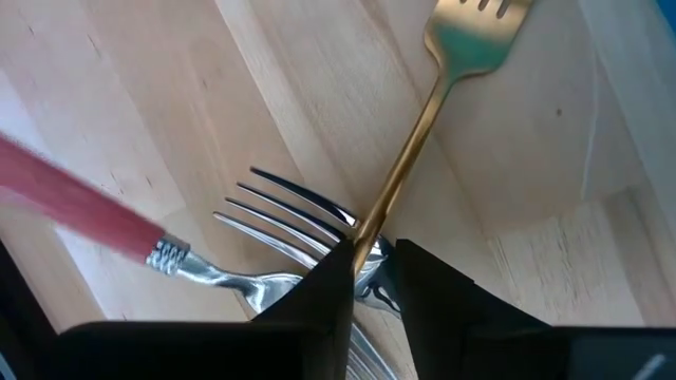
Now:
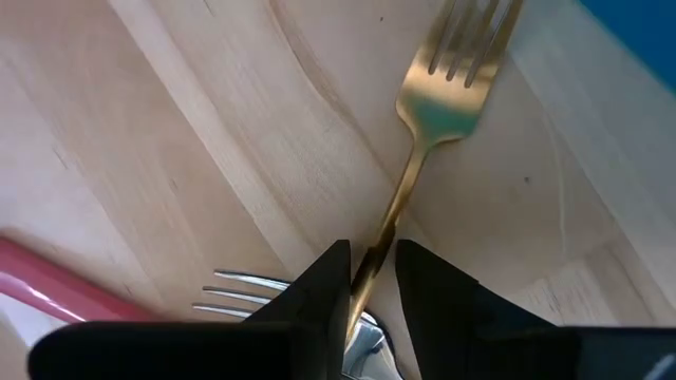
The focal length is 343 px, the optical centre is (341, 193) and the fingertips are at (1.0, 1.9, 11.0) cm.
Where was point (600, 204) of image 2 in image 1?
[628, 147]
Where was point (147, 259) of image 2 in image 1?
[170, 155]
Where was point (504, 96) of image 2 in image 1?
[545, 15]
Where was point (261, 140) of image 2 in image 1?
[294, 45]
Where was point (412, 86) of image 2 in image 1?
[442, 14]
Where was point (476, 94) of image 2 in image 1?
[509, 23]
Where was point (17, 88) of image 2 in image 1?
out of view
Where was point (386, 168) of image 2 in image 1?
[415, 84]
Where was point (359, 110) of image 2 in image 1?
[395, 25]
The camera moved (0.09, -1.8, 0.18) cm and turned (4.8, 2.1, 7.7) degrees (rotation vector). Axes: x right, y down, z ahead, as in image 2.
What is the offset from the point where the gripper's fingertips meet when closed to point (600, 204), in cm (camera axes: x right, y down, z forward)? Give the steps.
In image 1: (628, 147)
Lens distortion: small
Corrected for the turn = (628, 147) rotated by (-4.8, -2.1, -7.7) degrees = (598, 141)
Shift in y = 141 − 204 = -63 px
Pixels from centre = 141 − 193 = -52 px
Depth = (focal length × move down − pixels from centre × move ahead) ÷ shift = (343 × (-1.8) − (-52) × 0.18) ÷ (-63) = (-617.4 − (-9.36)) ÷ (-63) = -608.04 ÷ (-63) = 9.7 cm
Right of the camera = (x − centre x) × depth ÷ focal length = (600 − 341) × 9.7 ÷ 343 = 7.3 cm
Down from the camera = (y − centre y) × depth ÷ focal length = (204 − 193) × 9.7 ÷ 343 = 0.3 cm
From the fingertips = (right, down, depth) − fingertips = (7.3, 0.3, 9.7) − (1.0, 1.9, 11.0) = (6.3, -1.6, -1.3) cm
Between the fingers? no
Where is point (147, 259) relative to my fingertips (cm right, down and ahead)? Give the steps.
In image 1: (170, 155)
Lens distortion: small
Corrected for the turn = (170, 155) rotated by (-4.8, -2.1, -7.7) degrees = (153, 208)
Shift in y = 208 − 259 = -51 px
Pixels from centre = 208 − 193 = 15 px
Depth = (focal length × move down − pixels from centre × move ahead) ÷ shift = (343 × (-1.8) − 15 × 0.18) ÷ (-51) = (-617.4 − 2.7) ÷ (-51) = -620.1 ÷ (-51) = 12.2 cm
Right of the camera = (x − centre x) × depth ÷ focal length = (147 − 341) × 12.2 ÷ 343 = -6.9 cm
Down from the camera = (y − centre y) × depth ÷ focal length = (259 − 193) × 12.2 ÷ 343 = 2.3 cm
From the fingertips = (right, down, depth) − fingertips = (-6.9, 2.3, 12.2) − (1.0, 1.9, 11.0) = (-7.9, 0.4, 1.2) cm
Between the fingers? no
